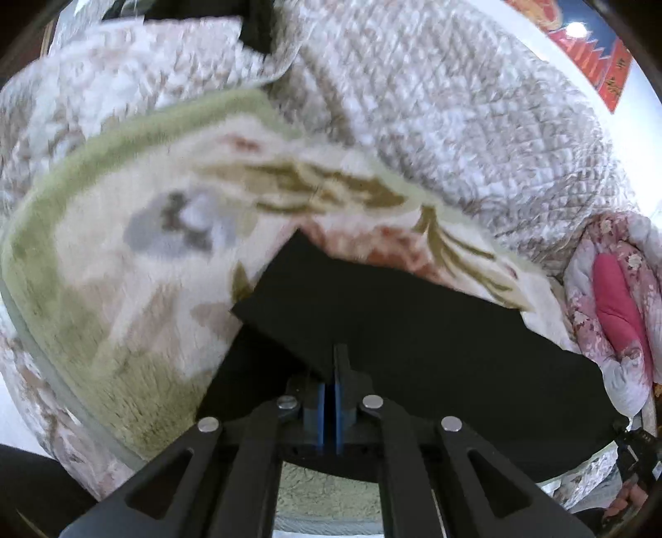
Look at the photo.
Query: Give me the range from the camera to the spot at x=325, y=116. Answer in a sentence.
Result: The camera is 15.7 inches from the spot at x=325, y=116.
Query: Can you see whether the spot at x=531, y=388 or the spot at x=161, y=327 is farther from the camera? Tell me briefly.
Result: The spot at x=531, y=388, by depth.
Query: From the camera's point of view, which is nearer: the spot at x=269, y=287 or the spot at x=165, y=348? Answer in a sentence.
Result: Pretty sure it's the spot at x=165, y=348.
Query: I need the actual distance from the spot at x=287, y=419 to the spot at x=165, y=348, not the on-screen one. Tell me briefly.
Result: Close to 3.4 inches.
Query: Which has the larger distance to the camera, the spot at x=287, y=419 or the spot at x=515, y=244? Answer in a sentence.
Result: The spot at x=515, y=244 is the farther one.
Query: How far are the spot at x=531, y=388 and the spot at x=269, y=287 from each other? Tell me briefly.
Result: Best guess: 11.6 inches.
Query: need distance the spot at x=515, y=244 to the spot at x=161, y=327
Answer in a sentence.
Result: My estimate is 26.2 inches.
